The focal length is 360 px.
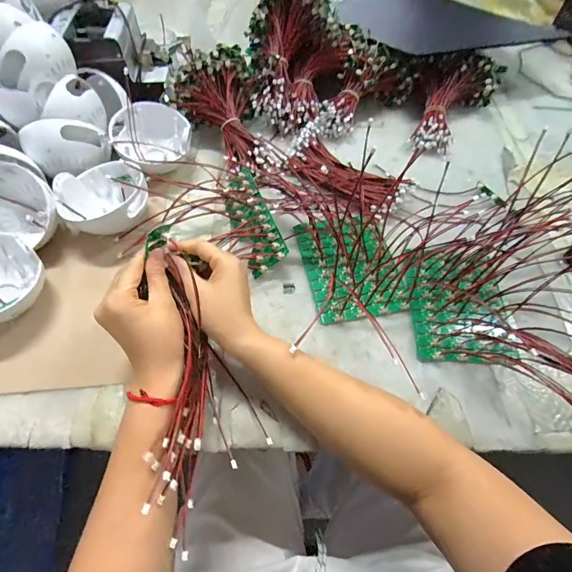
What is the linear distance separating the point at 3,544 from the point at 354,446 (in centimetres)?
79.2

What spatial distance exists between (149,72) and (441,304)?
58.5 centimetres

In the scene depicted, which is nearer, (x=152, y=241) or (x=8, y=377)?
(x=152, y=241)

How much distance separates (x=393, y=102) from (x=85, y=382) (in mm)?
698

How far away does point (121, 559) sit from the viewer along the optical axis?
0.971 ft

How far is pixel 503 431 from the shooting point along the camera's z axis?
41.5cm

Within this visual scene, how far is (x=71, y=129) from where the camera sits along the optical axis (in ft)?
1.611

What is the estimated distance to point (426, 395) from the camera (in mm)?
428

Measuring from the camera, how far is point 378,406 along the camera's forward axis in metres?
0.344

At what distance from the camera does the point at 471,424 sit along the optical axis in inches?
16.20

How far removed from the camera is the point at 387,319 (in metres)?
0.475

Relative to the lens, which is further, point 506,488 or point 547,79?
point 547,79

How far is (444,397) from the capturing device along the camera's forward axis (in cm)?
42.3

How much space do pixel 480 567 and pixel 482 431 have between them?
0.515ft

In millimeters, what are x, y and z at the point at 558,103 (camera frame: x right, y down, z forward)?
(561, -376, 752)

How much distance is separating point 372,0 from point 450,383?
99.8 centimetres

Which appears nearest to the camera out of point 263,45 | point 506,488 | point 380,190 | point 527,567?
point 527,567

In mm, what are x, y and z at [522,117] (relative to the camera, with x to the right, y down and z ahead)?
(457, -325, 705)

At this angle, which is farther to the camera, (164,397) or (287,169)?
(287,169)

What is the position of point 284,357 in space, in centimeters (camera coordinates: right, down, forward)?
(-0.1, 7.1, 36.1)

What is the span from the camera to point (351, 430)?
0.339 m

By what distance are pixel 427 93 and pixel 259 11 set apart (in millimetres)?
333

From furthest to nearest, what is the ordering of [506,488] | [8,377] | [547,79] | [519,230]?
[547,79]
[519,230]
[8,377]
[506,488]
